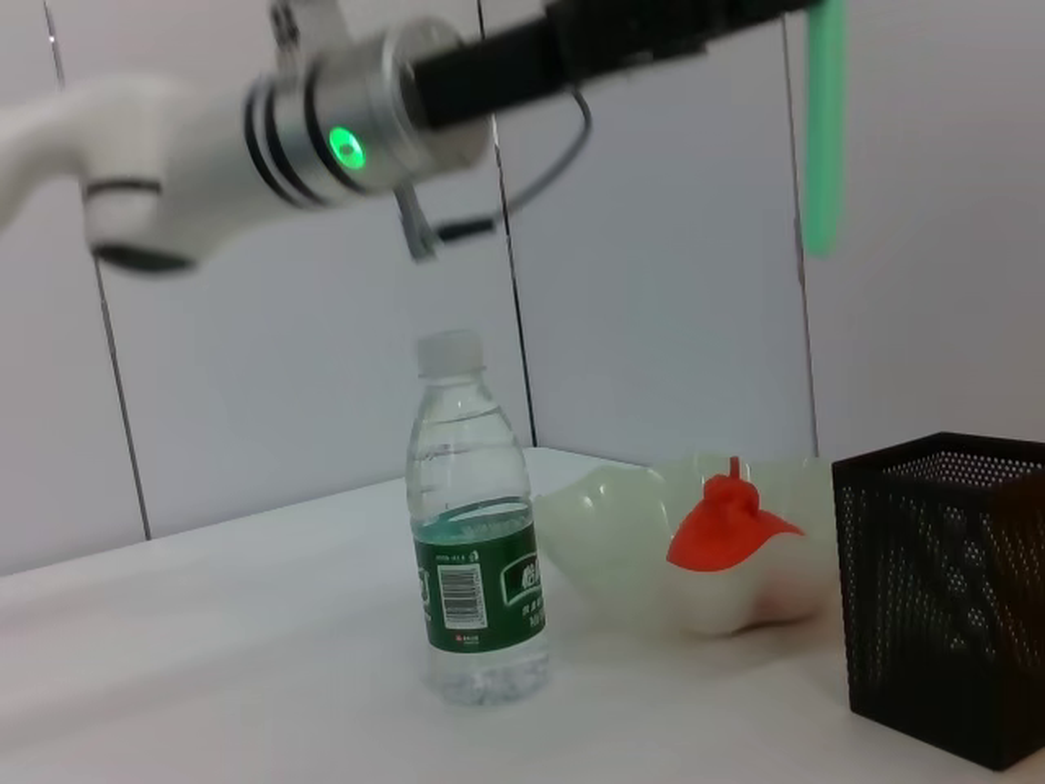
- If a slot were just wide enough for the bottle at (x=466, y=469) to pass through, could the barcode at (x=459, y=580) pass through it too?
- yes
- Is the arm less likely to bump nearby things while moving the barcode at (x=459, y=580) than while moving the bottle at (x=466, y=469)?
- yes
